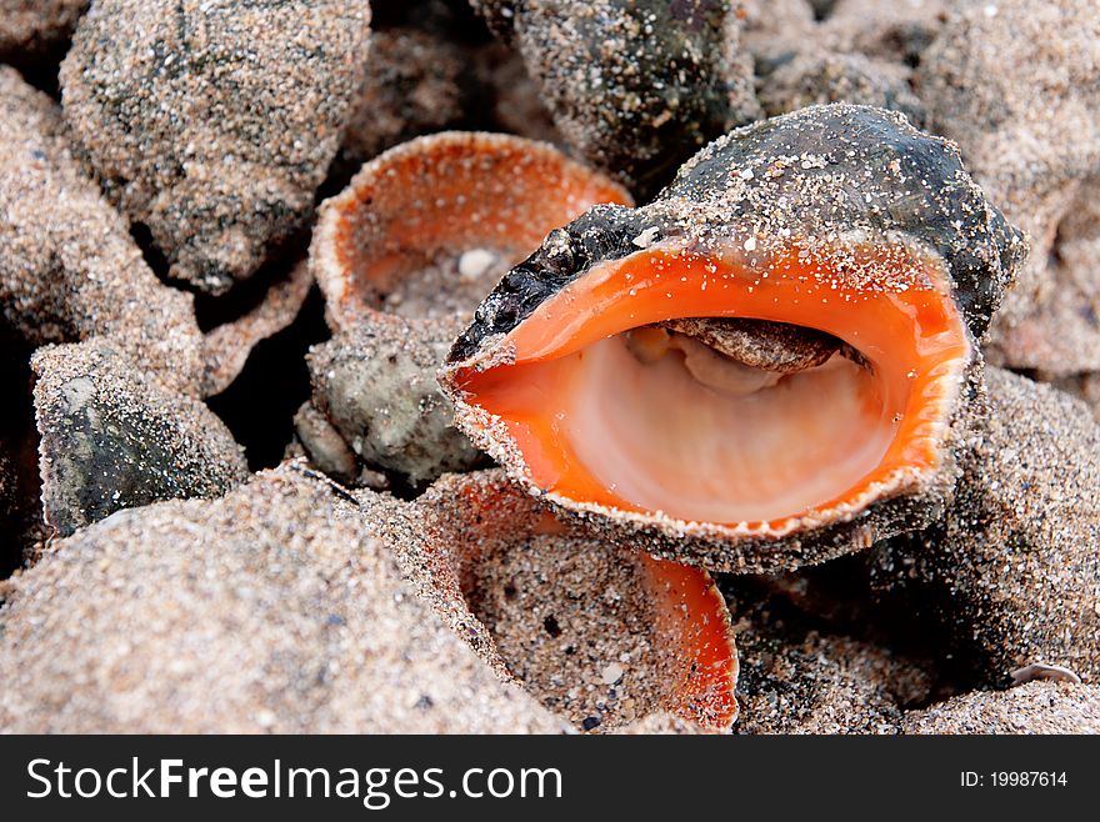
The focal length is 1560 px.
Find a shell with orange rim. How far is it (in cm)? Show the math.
Location: (746, 345)
Edge pixels: (491, 455), (1011, 230)
Apparent size = sqrt((1011 - 491)^2 + (455 - 230)^2) = 567 px
Actual size ≈ 8.4 cm
Depth = focal length * actual size / apparent size = 1560 * 8.4 / 567 = 23.1 cm
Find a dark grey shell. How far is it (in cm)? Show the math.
Location: (790, 199)
Edge pixels: (485, 299), (975, 189)
Apparent size = sqrt((975 - 485)^2 + (299 - 189)^2) = 502 px
Actual size ≈ 7.4 cm
Depth = focal length * actual size / apparent size = 1560 * 7.4 / 502 = 23.0 cm
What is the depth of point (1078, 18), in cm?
29.6
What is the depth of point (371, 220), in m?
0.298
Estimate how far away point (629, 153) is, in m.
0.287
